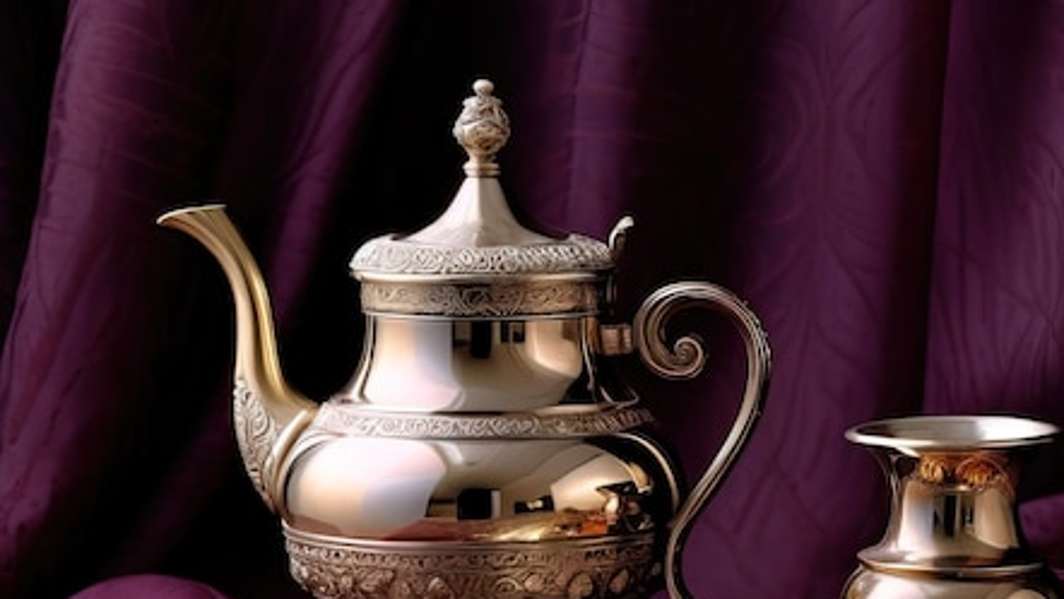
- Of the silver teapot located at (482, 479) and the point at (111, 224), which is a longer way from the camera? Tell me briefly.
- the point at (111, 224)
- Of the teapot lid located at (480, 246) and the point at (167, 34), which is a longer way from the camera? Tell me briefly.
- the point at (167, 34)
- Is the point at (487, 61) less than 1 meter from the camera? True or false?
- False.
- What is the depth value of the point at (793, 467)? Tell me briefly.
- Roughly 1.80 meters from the viewpoint.
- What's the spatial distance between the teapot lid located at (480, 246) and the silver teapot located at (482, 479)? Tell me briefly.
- Estimated: 0.09 meters.
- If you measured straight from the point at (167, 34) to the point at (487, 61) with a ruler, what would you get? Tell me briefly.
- Estimated: 0.16 meters.
